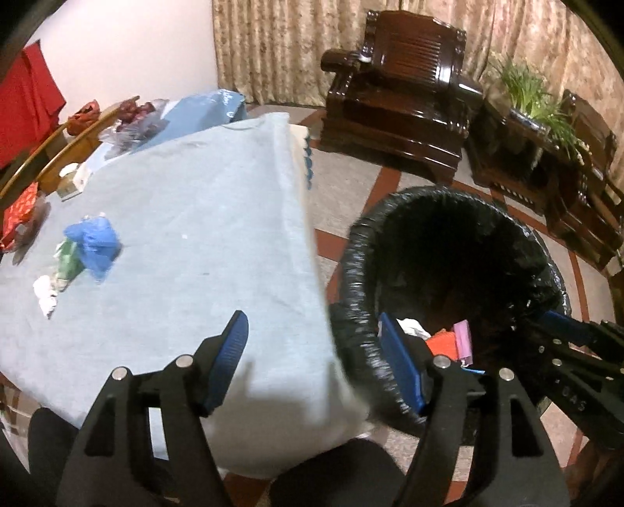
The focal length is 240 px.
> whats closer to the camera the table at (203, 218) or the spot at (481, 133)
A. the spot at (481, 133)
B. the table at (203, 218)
B
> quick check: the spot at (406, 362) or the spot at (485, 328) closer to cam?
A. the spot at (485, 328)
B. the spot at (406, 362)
B
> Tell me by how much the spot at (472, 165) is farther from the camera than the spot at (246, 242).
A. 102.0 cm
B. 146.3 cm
A
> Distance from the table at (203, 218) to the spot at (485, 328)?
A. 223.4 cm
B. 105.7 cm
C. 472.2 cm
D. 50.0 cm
D
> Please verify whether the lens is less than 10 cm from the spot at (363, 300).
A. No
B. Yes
A
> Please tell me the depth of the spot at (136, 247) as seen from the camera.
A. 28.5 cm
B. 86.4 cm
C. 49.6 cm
A
